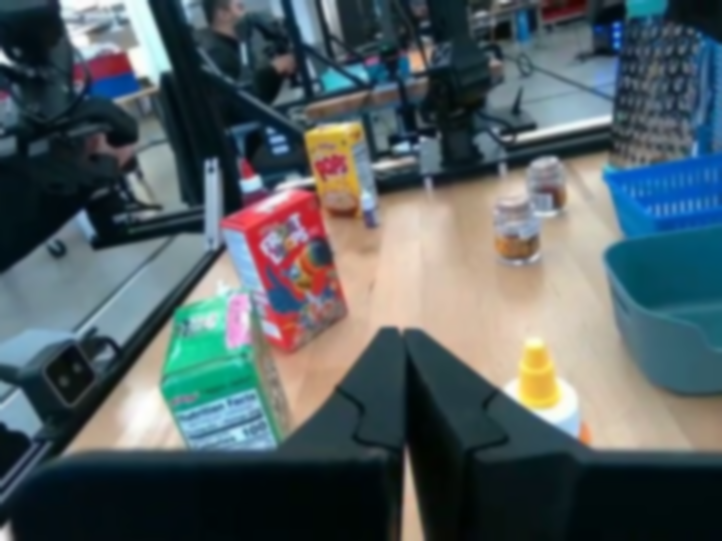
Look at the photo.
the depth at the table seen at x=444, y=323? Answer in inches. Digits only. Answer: 16.0
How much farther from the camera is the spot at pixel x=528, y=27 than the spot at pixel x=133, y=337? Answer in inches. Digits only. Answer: 161.6
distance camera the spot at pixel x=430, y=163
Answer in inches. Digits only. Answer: 29.4
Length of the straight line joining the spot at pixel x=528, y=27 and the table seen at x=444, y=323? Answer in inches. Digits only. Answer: 199.3
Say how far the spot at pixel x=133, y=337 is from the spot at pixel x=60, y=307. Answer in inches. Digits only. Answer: 114.1
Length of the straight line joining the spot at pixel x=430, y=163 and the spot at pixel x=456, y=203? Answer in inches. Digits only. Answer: 5.1
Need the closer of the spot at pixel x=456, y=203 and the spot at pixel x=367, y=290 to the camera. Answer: spot at pixel x=367, y=290
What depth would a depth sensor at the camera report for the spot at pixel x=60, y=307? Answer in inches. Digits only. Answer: 115.8
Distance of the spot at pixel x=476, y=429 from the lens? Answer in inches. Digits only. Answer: 2.5
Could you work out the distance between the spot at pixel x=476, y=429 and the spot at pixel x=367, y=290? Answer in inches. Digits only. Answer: 16.8
